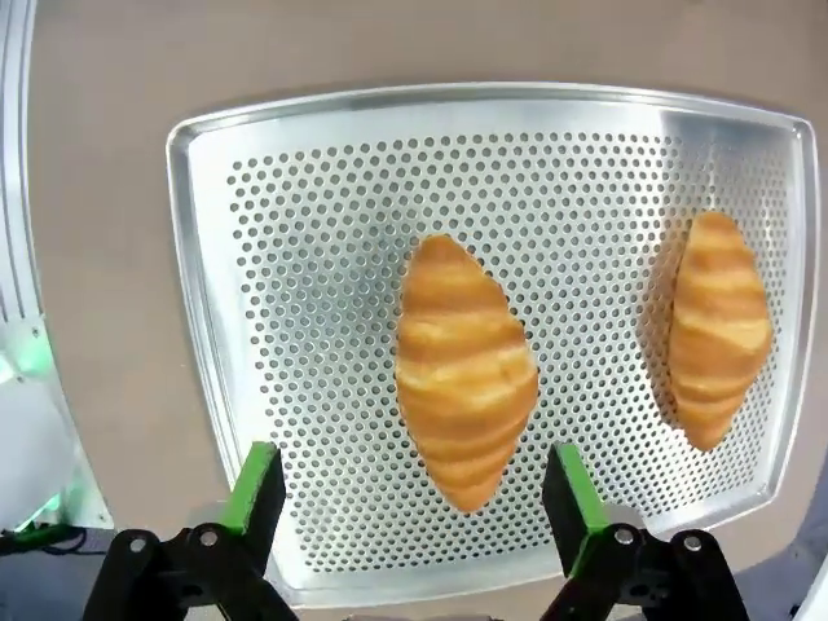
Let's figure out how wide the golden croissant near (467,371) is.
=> 6.3 centimeters
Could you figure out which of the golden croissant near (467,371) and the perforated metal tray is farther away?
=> the perforated metal tray
